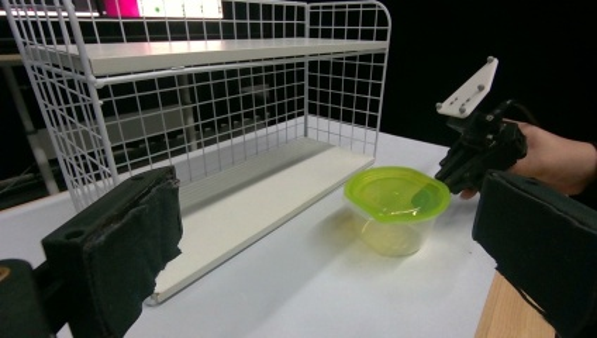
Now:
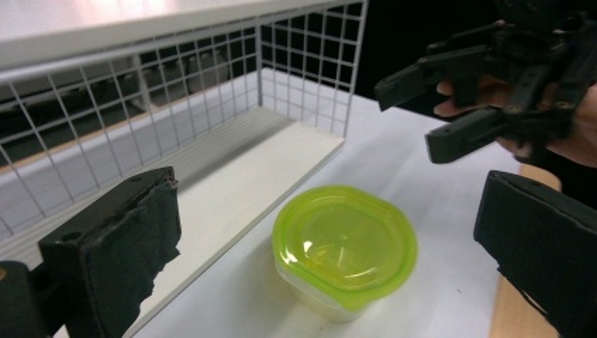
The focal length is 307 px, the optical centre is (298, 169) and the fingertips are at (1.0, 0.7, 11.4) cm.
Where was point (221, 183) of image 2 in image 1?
[276, 183]
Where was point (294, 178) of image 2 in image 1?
[332, 181]
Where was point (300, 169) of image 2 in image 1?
[337, 176]
